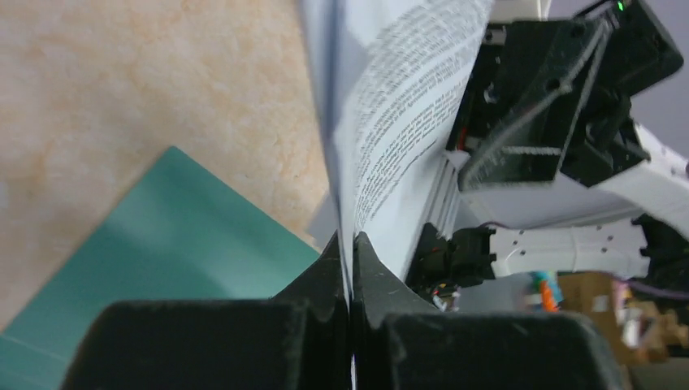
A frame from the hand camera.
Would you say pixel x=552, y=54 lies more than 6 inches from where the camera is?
yes
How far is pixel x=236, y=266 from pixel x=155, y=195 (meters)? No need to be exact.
Around 0.12 meters, point to point.
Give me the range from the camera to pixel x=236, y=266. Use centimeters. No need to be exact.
It's 43 centimeters away.
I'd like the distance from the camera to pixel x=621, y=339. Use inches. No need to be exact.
About 96 inches from the camera.
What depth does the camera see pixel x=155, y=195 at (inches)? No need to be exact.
About 15 inches from the camera.
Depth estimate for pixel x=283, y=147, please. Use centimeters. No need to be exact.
Estimated at 53 centimeters.
